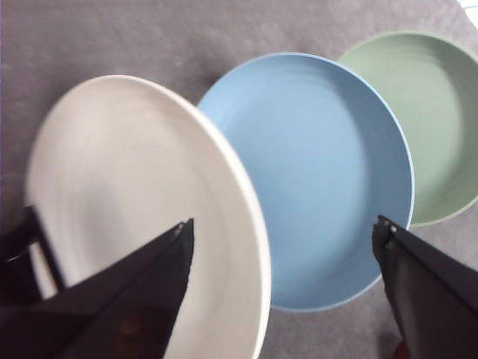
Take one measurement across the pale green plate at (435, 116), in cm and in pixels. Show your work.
Real size: about 17.8 cm
Opposite edges: (399, 33), (474, 201)
Size in pixels = sqrt((474 - 399)^2 + (201 - 33)^2) = 184 px
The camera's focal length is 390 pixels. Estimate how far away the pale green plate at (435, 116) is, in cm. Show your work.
Depth = focal length * real size / size in pixels = 390 * 17.8 / 184 = 37.7 cm
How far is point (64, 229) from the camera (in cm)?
26.5
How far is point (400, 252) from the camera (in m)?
0.110
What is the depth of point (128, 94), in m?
0.236
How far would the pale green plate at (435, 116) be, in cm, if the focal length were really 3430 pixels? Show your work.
Depth = focal length * real size / size in pixels = 3430 * 17.8 / 184 = 331.8 cm
